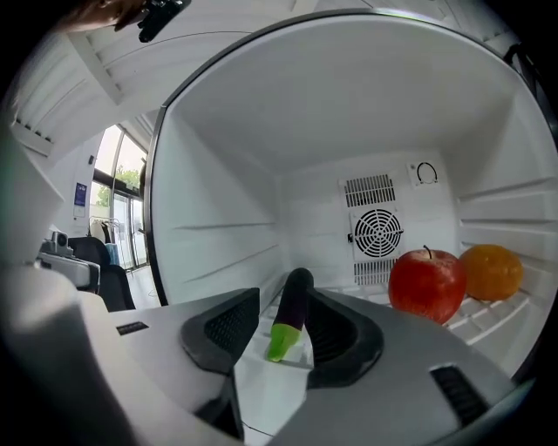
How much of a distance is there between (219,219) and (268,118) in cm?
11.2

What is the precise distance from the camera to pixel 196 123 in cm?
8.9

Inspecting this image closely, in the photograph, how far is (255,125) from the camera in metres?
0.116

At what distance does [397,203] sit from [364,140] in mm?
119

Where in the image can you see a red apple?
[428, 284]

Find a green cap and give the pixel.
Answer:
(283, 340)

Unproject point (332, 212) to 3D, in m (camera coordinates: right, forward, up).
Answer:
(0.094, 0.224, 0.020)

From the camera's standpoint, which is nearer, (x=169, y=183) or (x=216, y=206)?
(x=169, y=183)

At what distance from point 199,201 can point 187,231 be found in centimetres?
2.8

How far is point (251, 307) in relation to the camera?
0.094 metres

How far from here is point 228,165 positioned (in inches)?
5.45

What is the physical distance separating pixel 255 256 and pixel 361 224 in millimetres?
179

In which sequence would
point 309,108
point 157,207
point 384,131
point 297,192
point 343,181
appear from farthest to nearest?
point 297,192, point 343,181, point 384,131, point 309,108, point 157,207

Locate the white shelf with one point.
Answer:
(486, 320)

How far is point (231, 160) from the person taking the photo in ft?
0.469

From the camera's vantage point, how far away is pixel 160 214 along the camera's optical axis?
0.072 metres

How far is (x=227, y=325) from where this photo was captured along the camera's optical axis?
63 mm

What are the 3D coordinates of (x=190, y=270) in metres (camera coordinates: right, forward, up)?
(-0.068, 0.086, -0.036)

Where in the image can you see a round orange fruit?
(493, 273)

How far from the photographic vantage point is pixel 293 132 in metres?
0.138
